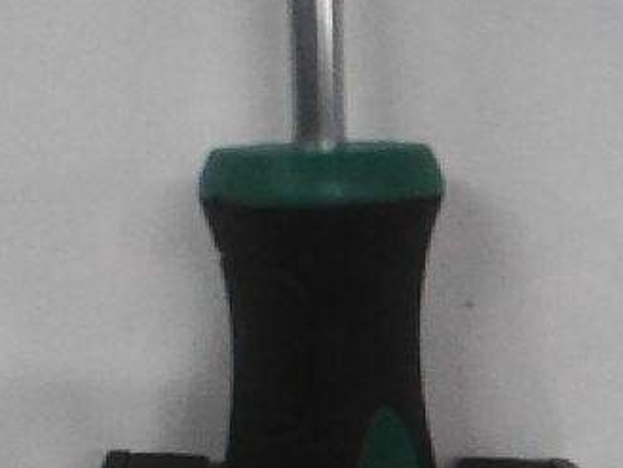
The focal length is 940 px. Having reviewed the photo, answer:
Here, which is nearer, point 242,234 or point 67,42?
point 242,234

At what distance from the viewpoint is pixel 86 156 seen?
11.9 centimetres

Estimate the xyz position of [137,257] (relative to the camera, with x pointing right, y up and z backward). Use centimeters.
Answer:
(-2.1, -0.3, -11.6)

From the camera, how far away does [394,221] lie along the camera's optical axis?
9.4cm

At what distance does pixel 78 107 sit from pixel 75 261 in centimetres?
1.9

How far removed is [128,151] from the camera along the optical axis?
0.117 metres

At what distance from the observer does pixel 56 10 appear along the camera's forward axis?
0.383ft

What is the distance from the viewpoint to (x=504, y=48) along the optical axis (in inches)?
4.43

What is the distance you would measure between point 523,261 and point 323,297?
35 millimetres

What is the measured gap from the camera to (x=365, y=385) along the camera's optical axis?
9.5cm

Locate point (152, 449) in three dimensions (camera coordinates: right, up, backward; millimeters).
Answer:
(-20, -28, -119)

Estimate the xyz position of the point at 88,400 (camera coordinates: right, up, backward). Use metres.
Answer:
(-0.028, -0.021, -0.120)

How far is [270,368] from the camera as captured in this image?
0.314 ft

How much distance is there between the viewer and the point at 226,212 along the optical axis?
96mm

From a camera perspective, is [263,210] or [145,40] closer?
[263,210]

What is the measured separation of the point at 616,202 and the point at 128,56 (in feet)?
0.205

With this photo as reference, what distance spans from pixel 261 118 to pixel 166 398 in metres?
0.037

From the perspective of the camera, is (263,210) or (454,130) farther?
(454,130)

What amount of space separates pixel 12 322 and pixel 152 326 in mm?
20

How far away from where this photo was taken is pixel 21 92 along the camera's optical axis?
11.9 cm

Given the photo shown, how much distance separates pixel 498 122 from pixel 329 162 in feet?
0.102
